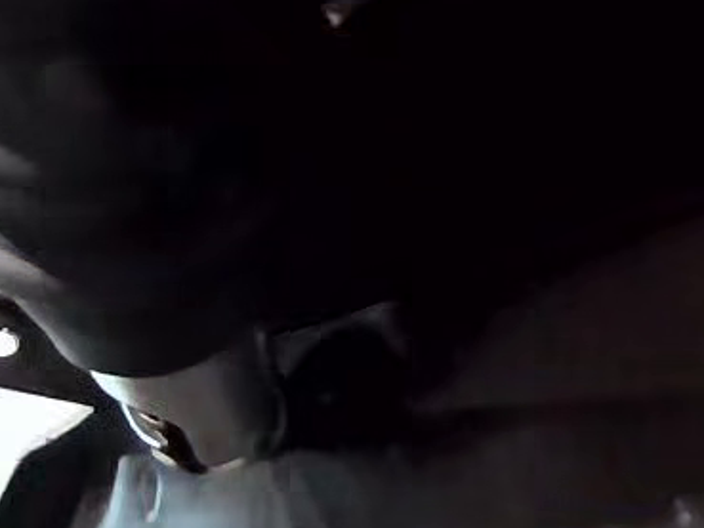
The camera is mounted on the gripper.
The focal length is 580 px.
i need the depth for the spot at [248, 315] 0.068 meters
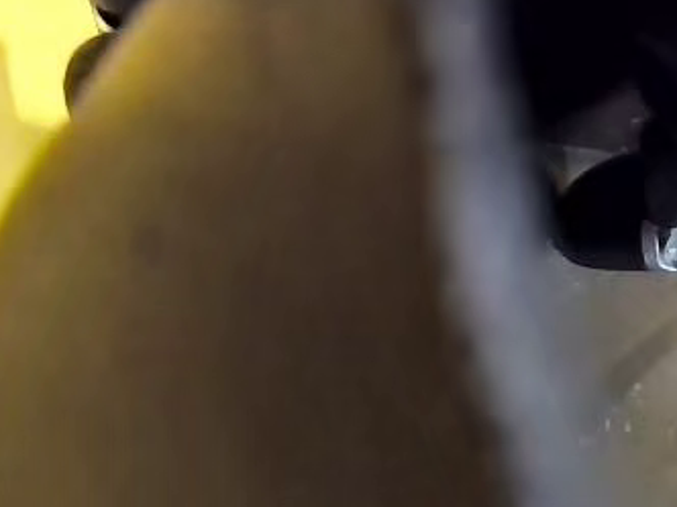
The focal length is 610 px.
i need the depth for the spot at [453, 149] 0.091 meters
